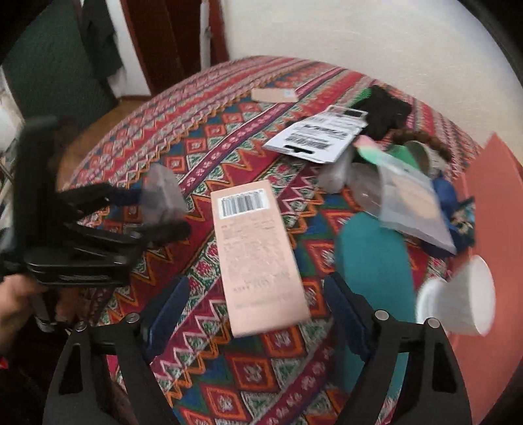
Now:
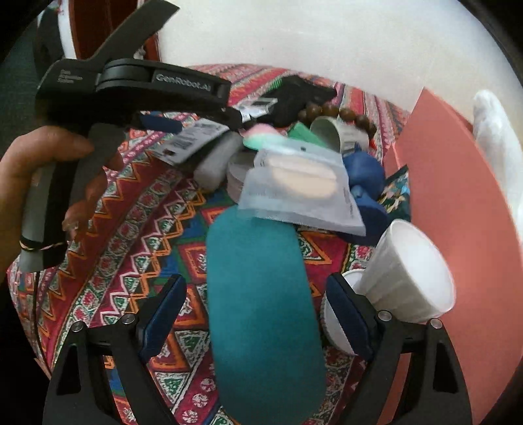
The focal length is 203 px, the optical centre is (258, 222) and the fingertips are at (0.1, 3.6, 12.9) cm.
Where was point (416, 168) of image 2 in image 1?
[481, 203]
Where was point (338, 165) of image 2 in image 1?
[432, 191]
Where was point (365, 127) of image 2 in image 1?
[444, 155]
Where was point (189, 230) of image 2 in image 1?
[312, 228]
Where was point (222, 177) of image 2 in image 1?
[343, 183]
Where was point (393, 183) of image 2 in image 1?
[462, 210]
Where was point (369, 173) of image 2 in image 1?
[449, 200]
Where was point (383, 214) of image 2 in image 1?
[460, 237]
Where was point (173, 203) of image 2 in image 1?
[293, 199]
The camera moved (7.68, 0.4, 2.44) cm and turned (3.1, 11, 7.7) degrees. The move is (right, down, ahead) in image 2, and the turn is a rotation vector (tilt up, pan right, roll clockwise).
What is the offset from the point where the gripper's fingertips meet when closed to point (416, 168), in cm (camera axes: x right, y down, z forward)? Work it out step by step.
Same point in image 1: (481, 203)
Lens distortion: too large to triangulate
Estimated depth ≈ 15.1 cm
Right of the camera ≈ 15.8 cm
Down from the camera ≈ -5.3 cm
From the fingertips = (right, down, depth) − fingertips = (15.8, -5.3, 15.1) − (0.1, 3.6, 12.9) = (15.7, -8.9, 2.2) cm
Would the fingertips close on that exact spot? no
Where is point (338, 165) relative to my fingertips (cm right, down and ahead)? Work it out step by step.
Same point in image 1: (432, 191)
Lens distortion: too large to triangulate
Estimated depth ≈ 17.3 cm
Right of the camera ≈ 7.5 cm
Down from the camera ≈ -5.3 cm
From the fingertips = (right, down, depth) − fingertips = (7.5, -5.3, 17.3) − (0.1, 3.6, 12.9) = (7.4, -8.9, 4.4) cm
Would the fingertips close on that exact spot? no
